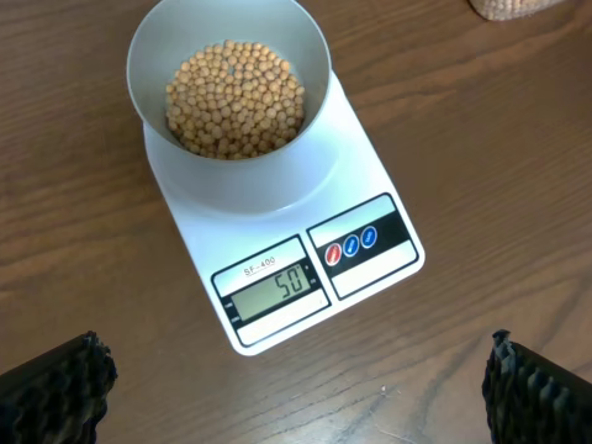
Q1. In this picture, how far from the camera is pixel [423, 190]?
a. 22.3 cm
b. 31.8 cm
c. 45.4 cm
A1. b

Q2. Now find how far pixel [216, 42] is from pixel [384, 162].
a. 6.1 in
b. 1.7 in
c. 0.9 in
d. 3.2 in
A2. a

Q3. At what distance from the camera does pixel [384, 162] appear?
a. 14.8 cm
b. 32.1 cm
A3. b

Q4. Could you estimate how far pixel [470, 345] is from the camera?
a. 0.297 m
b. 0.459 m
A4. a

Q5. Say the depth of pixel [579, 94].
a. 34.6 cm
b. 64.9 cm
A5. a

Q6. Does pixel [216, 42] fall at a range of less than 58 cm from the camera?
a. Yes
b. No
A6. a

